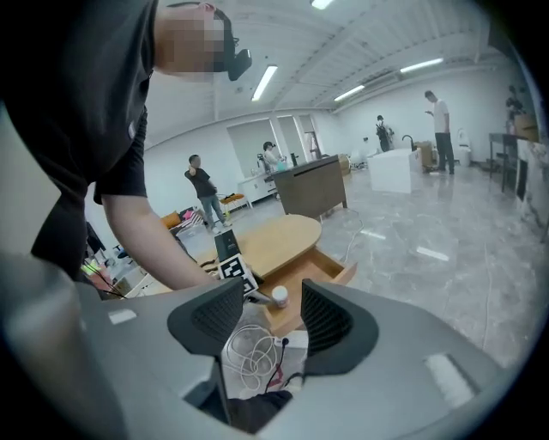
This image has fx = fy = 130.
What's nearer the camera in this picture, the spot at pixel (342, 236) or the spot at pixel (244, 204)?
Answer:
spot at pixel (342, 236)
The spot at pixel (277, 261) vs the spot at pixel (322, 198): is the first one farther from the camera?
Answer:
nope
Roughly how far is the spot at pixel (346, 107) from the spot at pixel (342, 236) in the actual scene (metres)? Round it. Just the number.
Answer:
5.5
Which is the more faraway one, the spot at pixel (154, 205) or the spot at pixel (346, 107)?
Answer:
spot at pixel (346, 107)
Measure the straight-line distance from the spot at pixel (244, 204) to the spot at pixel (322, 198). Give it in metres. Round it. Just the number.
Answer:
2.9
camera to the spot at pixel (290, 132) distance pls
Give it in metres. Round it. Just the number.
Answer:
4.2
I need the actual distance from the spot at pixel (277, 261) to the spot at pixel (154, 205), not the on-screen one. Give it in metres. Round it. Just the number.
Answer:
4.0
